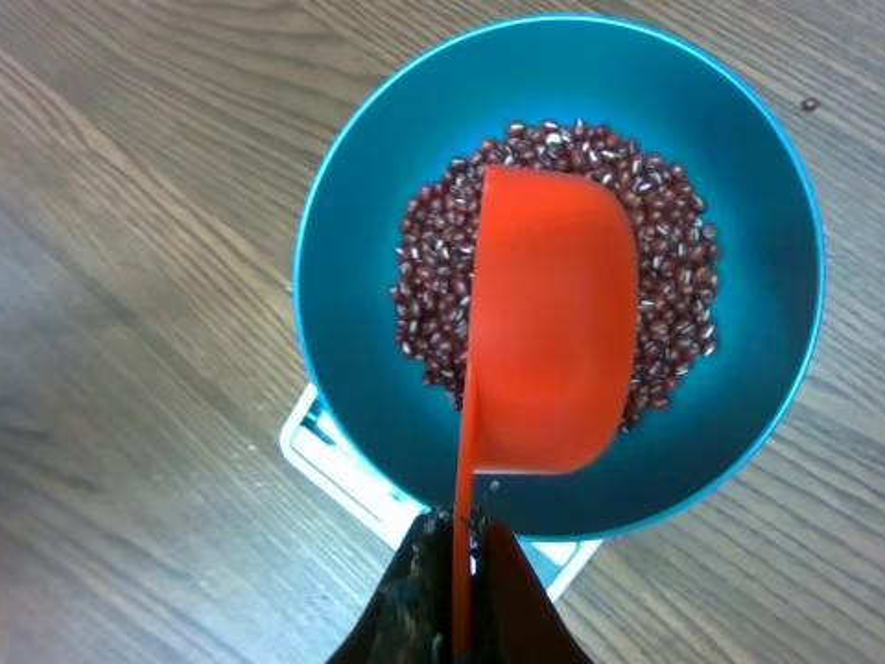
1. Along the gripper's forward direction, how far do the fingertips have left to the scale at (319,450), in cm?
About 16.9 cm.
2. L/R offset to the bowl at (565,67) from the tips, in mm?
30 mm to the right.
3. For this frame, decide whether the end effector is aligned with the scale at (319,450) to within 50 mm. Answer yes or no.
No.
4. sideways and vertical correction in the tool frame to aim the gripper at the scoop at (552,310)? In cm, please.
1.2 cm to the right; 3.3 cm up.
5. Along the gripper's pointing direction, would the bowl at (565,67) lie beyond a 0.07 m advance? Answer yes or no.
Yes.
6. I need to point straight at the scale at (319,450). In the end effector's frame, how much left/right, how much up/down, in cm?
7.8 cm to the left; 10.5 cm down.
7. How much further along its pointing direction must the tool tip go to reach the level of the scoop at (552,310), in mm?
About 18 mm.
